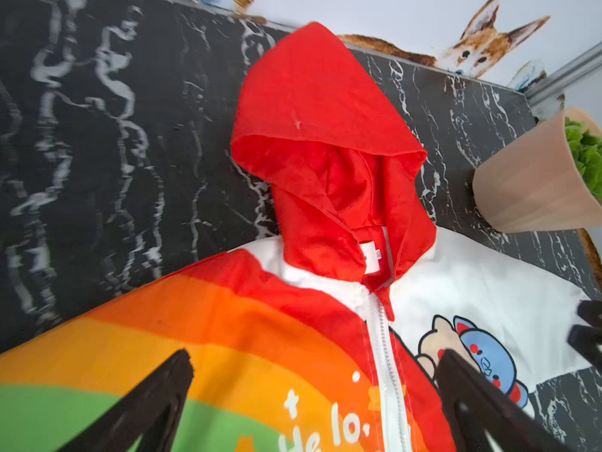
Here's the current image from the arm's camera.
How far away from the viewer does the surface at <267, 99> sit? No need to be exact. 0.23 metres
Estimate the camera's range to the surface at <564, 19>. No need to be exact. 0.37 metres
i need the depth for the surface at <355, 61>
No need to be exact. 0.29 metres
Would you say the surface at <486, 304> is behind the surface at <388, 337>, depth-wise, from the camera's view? yes
